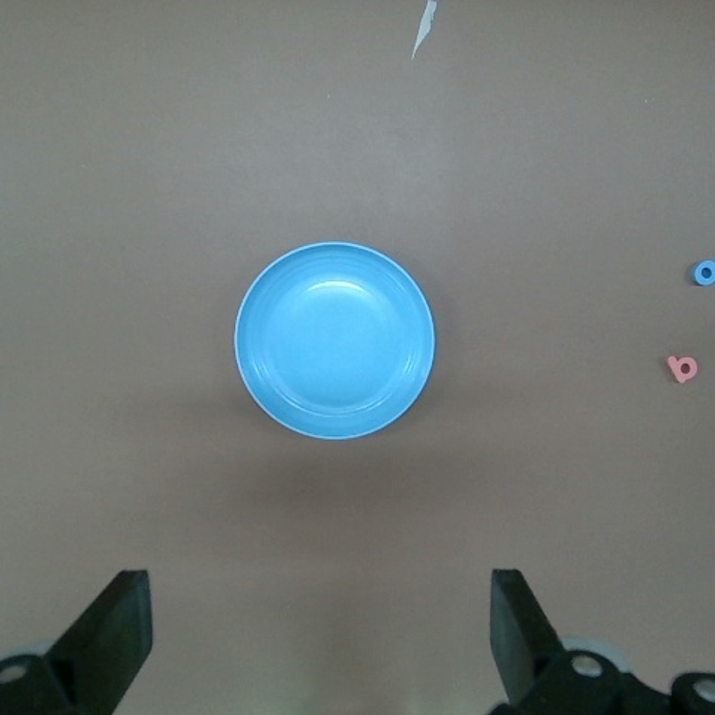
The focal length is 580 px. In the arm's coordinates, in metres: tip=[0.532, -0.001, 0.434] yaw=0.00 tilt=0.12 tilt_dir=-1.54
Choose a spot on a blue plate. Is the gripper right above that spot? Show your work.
Blue plate: at (332, 323)
Where the gripper would land: (347, 338)
Error right in the image ≈ -0.015 m
Error up in the image ≈ 0.014 m
Image right, in the arm's axes = (cos(yaw), sin(yaw)) = (cos(0.00), sin(0.00)) = (1.000, 0.000)
Image up, in the arm's axes = (-sin(yaw), cos(yaw)) = (0.000, 1.000)
Move = error right × image right + error up × image up = -0.015 × (1.000, 0.000) + 0.014 × (0.000, 1.000) = (-0.015, 0.014) m
Goal = tip + move = (0.532, -0.001) + (-0.015, 0.014) = (0.517, 0.013) m
Distance to move = √((-0.015)² + 0.014²) = 0.021 m
Lined up (within 0.02 m)? 0.021 ≥ 0.02, so no
